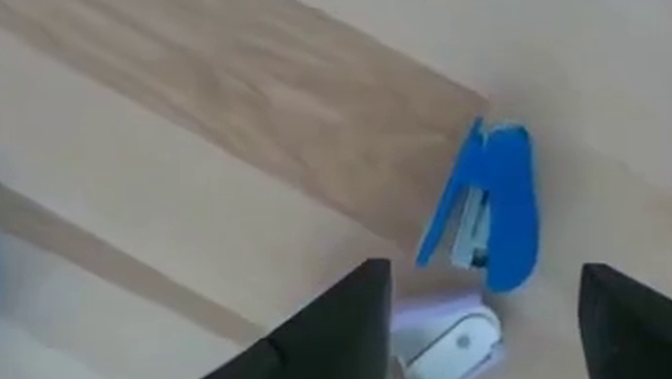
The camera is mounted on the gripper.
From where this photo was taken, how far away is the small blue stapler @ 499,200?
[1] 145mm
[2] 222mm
[1] 145mm
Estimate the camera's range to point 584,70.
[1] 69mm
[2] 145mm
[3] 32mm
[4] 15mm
[2] 145mm
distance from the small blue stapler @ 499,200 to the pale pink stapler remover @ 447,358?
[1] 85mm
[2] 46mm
[2] 46mm
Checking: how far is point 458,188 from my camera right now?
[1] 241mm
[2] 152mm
[2] 152mm
